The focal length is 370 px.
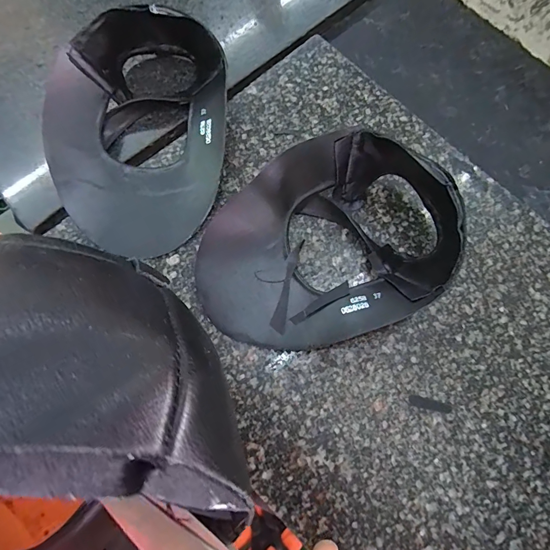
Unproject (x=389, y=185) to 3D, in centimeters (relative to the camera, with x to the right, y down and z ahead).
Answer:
(11.0, -8.6, 35.5)

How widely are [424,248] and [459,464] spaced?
0.179 metres

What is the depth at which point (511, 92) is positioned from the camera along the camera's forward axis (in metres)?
0.416

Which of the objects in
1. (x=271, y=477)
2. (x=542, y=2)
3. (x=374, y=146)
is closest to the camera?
(x=271, y=477)

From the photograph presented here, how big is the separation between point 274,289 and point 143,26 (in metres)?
0.274

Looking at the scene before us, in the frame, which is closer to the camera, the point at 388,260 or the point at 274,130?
the point at 388,260

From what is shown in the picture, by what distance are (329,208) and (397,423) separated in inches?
7.49

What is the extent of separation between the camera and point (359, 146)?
312 mm

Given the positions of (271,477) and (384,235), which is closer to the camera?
(271,477)

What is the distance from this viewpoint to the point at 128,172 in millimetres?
343

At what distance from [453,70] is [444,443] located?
39.8 centimetres

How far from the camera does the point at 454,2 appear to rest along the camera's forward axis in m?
0.452

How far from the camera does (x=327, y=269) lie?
0.329 metres

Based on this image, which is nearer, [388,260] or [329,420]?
[329,420]

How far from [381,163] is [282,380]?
208 mm

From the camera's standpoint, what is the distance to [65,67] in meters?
0.327

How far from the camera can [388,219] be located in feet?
1.131

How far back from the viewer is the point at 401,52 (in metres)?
0.426

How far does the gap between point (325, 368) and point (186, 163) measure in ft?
0.730

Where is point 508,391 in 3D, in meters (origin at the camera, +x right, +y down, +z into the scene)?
(0.193, 0.096, 0.304)

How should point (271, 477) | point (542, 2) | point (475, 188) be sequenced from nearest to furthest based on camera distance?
point (271, 477) → point (475, 188) → point (542, 2)

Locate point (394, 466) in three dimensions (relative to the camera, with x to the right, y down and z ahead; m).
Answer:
(0.092, 0.148, 0.284)

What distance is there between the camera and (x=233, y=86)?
0.385 metres
